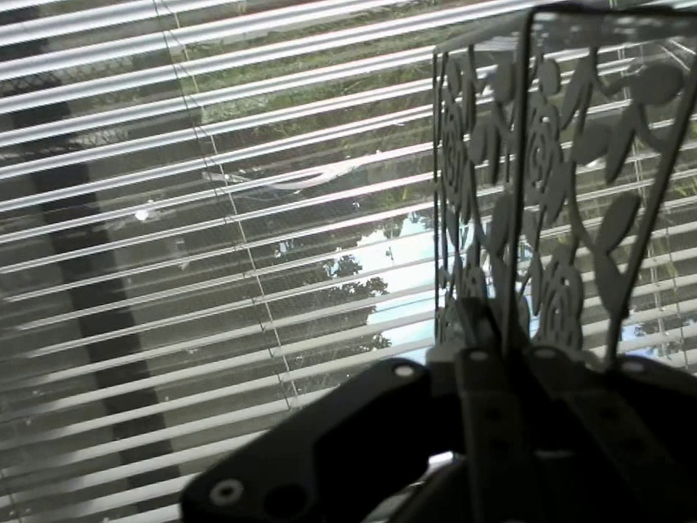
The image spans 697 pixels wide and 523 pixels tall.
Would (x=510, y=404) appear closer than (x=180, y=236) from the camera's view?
Yes

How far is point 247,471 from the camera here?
0.296ft

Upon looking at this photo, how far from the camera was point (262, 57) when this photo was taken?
41.2 cm

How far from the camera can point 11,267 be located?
447 millimetres

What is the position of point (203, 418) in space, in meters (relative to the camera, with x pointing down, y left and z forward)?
(0.137, 0.126, 0.477)

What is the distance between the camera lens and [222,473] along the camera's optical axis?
90 mm

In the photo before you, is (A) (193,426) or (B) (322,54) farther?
(A) (193,426)

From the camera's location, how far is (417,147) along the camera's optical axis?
43.6 cm

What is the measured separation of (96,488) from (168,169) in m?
0.286

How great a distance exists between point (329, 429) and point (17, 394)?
1.510ft

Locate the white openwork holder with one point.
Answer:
(591, 142)

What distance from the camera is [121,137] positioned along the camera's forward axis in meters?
0.428

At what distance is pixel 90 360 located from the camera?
18.26 inches

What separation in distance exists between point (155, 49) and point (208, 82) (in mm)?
43

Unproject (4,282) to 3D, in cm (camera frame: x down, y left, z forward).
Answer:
(1.7, 27.3, 44.8)

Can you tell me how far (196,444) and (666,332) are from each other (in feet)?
1.449

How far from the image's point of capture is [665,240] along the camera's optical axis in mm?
463

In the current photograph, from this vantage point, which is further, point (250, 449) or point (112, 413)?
point (112, 413)
